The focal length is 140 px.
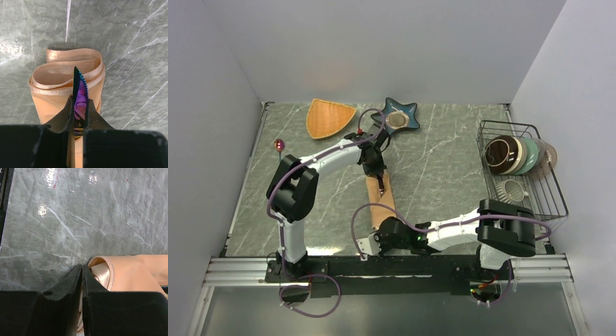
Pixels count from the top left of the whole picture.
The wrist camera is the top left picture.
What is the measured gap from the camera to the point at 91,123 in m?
0.08

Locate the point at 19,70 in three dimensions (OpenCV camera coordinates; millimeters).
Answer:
(-76, -15, 163)

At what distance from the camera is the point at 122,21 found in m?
0.16

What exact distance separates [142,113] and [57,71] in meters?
0.18

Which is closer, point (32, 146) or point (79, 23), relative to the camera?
point (32, 146)

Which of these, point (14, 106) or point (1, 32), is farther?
point (14, 106)

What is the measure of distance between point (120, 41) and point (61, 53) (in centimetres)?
7.3

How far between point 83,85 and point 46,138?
0.10m

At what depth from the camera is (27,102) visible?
0.19 metres

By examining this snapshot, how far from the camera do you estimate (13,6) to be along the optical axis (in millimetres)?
129

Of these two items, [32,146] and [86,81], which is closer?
[32,146]

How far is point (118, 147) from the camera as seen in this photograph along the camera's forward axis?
3.0 cm

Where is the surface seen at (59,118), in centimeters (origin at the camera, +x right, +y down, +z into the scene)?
(-1.6, 2.2, 8.8)

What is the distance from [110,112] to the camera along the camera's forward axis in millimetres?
234

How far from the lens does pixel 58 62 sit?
0.525ft

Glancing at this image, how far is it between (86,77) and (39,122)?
11.5cm

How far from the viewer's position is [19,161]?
0.095 ft

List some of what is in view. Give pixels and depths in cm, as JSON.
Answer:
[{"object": "serrated iridescent purple knife", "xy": [80, 92], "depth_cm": 13.9}]
